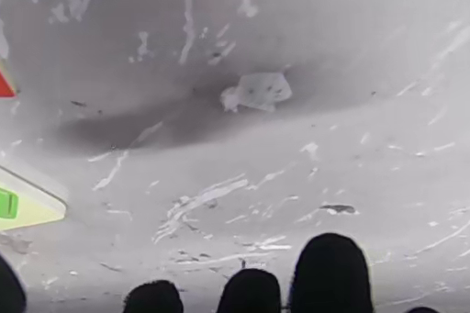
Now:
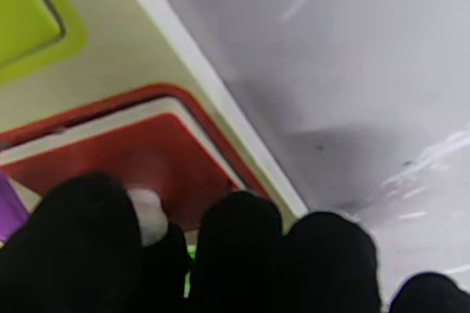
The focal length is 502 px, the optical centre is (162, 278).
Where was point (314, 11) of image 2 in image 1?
out of view
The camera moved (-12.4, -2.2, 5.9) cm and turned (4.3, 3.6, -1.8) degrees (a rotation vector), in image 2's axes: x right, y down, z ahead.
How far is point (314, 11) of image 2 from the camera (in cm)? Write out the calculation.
Same point in image 1: out of view, so can't triangulate
Estimated depth ≈ 7.2 cm
